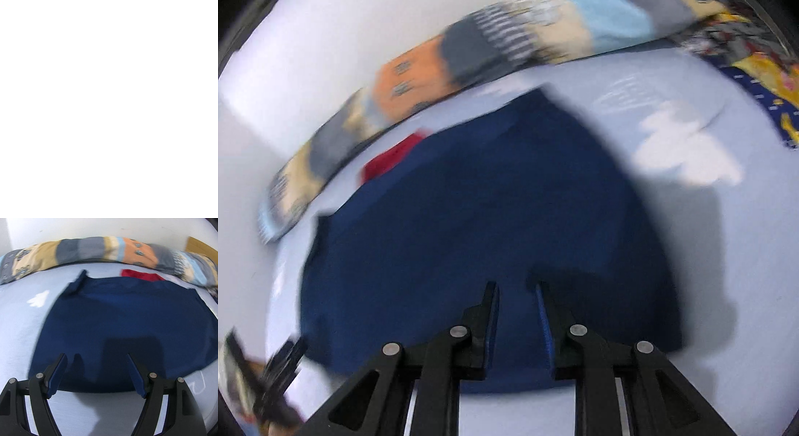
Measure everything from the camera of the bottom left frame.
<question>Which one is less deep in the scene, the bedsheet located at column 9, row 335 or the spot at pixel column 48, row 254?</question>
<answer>the bedsheet located at column 9, row 335</answer>
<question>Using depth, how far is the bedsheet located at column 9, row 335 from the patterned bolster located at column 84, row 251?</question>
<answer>41.6cm</answer>
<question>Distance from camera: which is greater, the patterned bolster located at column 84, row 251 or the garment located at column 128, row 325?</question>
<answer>the patterned bolster</answer>
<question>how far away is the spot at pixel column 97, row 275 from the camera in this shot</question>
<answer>33.9cm</answer>
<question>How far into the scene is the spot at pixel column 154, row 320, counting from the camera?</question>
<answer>18.6cm</answer>
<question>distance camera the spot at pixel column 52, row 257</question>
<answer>33.4cm</answer>
